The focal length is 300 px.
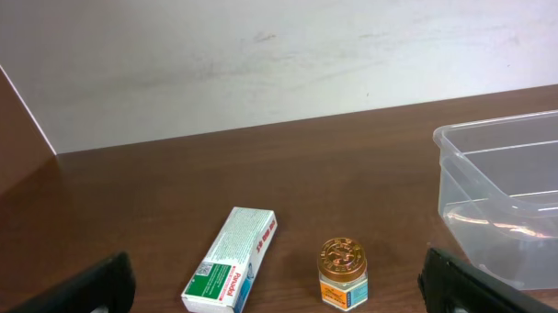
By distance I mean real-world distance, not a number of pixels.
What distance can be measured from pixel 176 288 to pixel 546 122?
402mm

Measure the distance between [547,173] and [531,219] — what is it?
16.7 centimetres

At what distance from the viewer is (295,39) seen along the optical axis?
21.71 inches

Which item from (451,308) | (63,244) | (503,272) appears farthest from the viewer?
(63,244)

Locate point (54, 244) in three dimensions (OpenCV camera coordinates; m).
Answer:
(-0.300, 0.118, 0.395)

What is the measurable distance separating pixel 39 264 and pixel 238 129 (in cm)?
38.6

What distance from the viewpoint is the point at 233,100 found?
610mm

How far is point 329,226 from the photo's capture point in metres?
0.342

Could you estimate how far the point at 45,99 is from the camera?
62.0 centimetres

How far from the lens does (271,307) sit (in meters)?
0.263

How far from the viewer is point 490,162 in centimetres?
30.6

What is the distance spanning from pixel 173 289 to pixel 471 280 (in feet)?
0.959

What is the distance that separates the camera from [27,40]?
566 millimetres

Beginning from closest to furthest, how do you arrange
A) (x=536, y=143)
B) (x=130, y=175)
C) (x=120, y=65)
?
1. (x=536, y=143)
2. (x=130, y=175)
3. (x=120, y=65)

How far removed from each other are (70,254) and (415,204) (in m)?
0.428

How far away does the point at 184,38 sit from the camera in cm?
55.6

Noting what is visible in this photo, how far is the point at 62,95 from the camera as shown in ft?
2.013

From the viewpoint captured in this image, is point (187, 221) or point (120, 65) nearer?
point (187, 221)

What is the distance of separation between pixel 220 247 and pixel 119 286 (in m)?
0.214

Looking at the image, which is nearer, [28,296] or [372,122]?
[28,296]

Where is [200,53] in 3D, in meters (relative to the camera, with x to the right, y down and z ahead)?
(-0.148, -0.195, 0.568)

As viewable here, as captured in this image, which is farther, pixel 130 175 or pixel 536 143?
pixel 130 175

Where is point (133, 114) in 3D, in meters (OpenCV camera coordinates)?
(-0.306, -0.089, 0.630)
